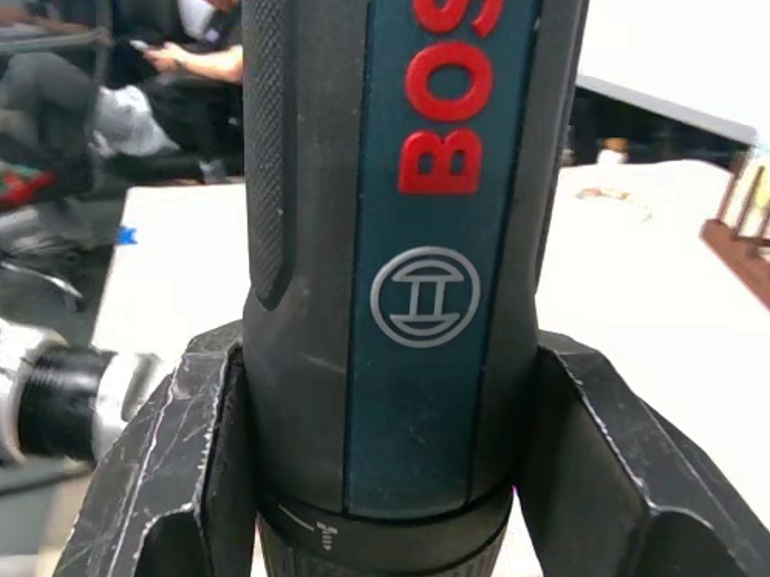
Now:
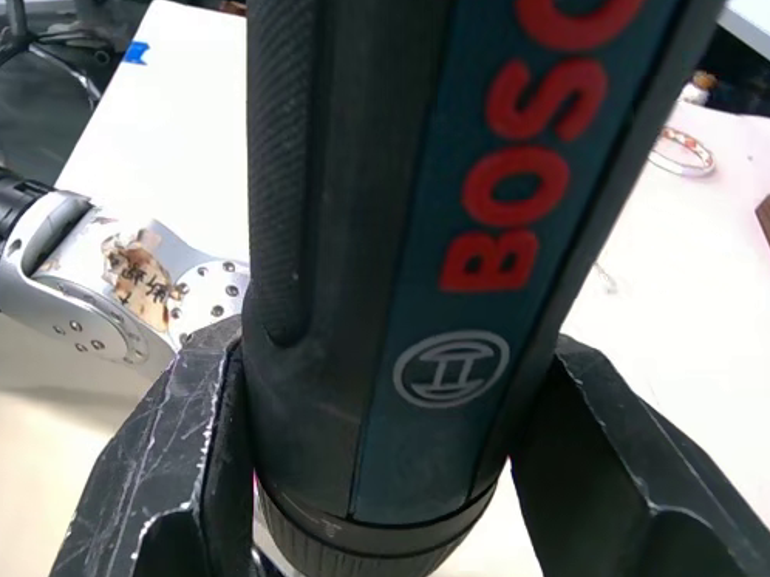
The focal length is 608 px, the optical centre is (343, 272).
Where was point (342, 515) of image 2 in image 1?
on the gripper
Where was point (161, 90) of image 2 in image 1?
[159, 261]
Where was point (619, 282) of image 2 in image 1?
[605, 322]
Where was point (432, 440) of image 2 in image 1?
on the gripper
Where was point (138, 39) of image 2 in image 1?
[124, 224]
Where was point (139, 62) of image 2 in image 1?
[132, 242]
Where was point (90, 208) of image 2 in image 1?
[154, 358]
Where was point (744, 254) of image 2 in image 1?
[703, 273]
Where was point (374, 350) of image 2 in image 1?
moved
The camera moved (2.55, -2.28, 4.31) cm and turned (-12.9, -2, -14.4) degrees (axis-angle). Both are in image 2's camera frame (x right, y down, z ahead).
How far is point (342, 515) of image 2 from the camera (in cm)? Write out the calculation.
In image 1: it moves with the camera, so can't triangulate
Depth ≈ 7.7 cm
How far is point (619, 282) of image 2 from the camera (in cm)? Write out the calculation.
In image 1: (605, 322)
Lens distortion: small
Without the rotation = (605, 322) rotated by (12.9, 2, 14.4) degrees = (625, 253)
Shift in y = 253 − 282 = -29 px
Pixels from centre = 253 − 272 = -19 px
Depth = (focal length × move down − pixels from centre × move ahead) ÷ shift = (608 × (-2.28) − (-19) × 4.31) ÷ (-29) = (-1386.24 − (-81.89)) ÷ (-29) = -1304.35 ÷ (-29) = 45.0 cm
